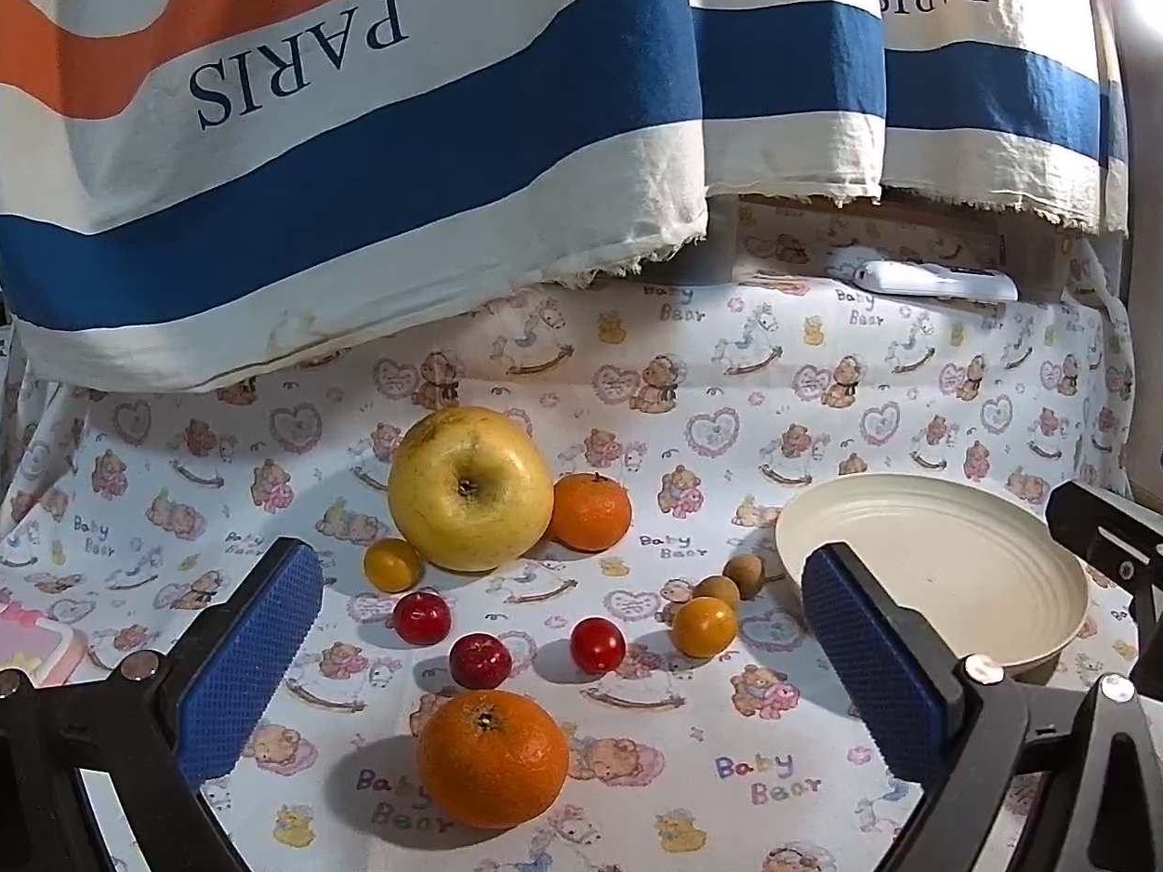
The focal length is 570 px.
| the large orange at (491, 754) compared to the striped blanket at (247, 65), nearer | The large orange |
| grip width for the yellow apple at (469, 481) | 8 centimeters |
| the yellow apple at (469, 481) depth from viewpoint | 27 centimeters |
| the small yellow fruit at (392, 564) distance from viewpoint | 27 centimeters |
